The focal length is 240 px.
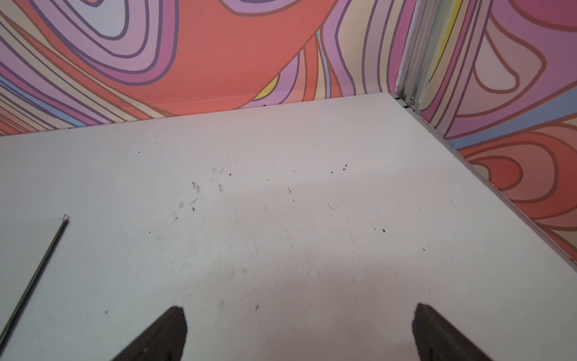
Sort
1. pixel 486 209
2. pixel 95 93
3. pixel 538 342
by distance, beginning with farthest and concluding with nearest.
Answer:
pixel 95 93
pixel 486 209
pixel 538 342

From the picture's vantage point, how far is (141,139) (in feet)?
1.104

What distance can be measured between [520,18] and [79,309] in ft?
1.546

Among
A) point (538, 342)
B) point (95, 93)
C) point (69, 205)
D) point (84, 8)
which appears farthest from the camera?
point (95, 93)

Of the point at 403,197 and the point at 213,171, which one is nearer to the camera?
the point at 403,197

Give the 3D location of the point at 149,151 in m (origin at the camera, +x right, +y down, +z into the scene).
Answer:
(-0.175, -0.034, 0.316)

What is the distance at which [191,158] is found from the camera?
0.995ft

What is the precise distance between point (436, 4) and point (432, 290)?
0.372 metres

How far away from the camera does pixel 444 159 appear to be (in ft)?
0.920

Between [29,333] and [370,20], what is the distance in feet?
1.600

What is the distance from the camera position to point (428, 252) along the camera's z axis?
0.198 meters

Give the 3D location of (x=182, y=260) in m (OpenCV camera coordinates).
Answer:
(-0.088, 0.062, 0.206)

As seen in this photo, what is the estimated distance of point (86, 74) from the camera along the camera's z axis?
0.362 metres

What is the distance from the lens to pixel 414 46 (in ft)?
1.275

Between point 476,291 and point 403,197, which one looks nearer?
point 476,291

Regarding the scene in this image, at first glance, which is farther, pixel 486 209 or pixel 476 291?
pixel 486 209

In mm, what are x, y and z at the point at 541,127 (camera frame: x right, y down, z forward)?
(263, -52, 243)

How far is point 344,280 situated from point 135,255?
17.4cm

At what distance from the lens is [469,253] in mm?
196

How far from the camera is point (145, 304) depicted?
0.598 feet

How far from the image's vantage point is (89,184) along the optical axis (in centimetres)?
27.7

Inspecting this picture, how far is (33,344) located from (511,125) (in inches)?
18.38

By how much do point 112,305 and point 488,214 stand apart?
0.322 m
